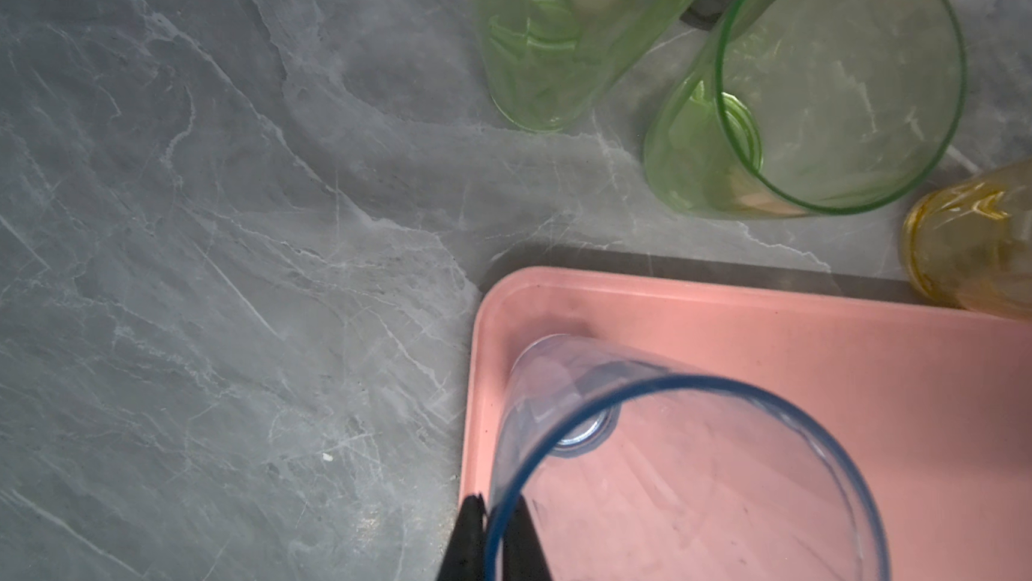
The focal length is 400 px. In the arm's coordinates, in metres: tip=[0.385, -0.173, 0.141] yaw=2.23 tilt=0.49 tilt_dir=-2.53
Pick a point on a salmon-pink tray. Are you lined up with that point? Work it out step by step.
Salmon-pink tray: at (953, 397)
Spot straight below the gripper: (486, 393)
Error right in the picture ≈ 0.261 m
Error up in the picture ≈ -0.004 m
Picture right, in the arm's axes = (cos(yaw), sin(yaw)) = (cos(2.23), sin(2.23)) = (-0.612, 0.790)
Picture up, in the arm's axes = (-sin(yaw), cos(yaw)) = (-0.790, -0.612)
Move = error right · picture right + error up · picture up = 0.261 · (-0.612, 0.790) + (-0.004) · (-0.790, -0.612) = (-0.157, 0.209) m
New position = tip + move = (0.385, -0.173) + (-0.157, 0.209) = (0.228, 0.036) m
Distance to move = √((-0.157)² + 0.209²) = 0.261 m
Lined up (within 0.02 m)? 0.261 ≥ 0.02, so no
